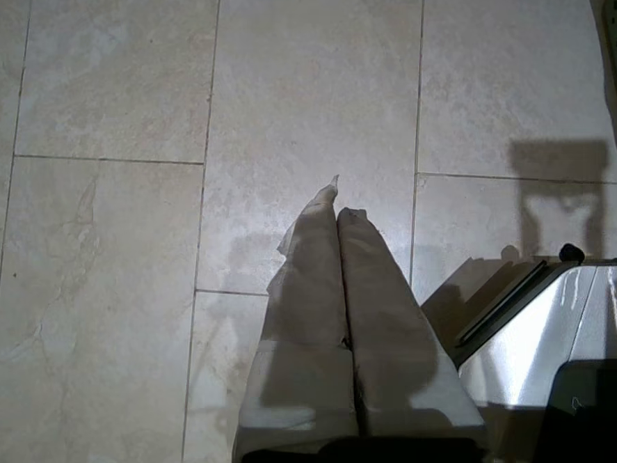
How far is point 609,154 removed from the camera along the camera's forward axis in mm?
694

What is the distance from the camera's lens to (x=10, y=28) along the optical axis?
75.8cm

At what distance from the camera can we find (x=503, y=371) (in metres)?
0.435

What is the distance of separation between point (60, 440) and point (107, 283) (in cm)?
26.5

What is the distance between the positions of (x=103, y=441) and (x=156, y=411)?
0.101 m

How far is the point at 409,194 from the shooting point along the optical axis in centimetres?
70.3

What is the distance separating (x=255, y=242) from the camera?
2.332 ft

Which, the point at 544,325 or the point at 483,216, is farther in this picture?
the point at 483,216

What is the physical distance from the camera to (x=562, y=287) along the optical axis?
1.425 feet

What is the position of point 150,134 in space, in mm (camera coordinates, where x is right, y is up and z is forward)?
(-260, 160, 733)

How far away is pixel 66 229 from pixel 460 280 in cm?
63.6

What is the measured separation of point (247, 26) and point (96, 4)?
26.4 centimetres

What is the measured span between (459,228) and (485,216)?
43 millimetres

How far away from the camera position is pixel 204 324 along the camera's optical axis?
0.706 m

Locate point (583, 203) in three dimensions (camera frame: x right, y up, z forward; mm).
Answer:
(414, 42, 689)

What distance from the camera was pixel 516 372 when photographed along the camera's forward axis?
434mm

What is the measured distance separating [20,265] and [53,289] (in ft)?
0.236

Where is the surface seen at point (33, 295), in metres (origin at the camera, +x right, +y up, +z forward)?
(-0.456, -0.106, 0.726)

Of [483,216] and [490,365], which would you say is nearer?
[490,365]

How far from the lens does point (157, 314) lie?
71.1cm
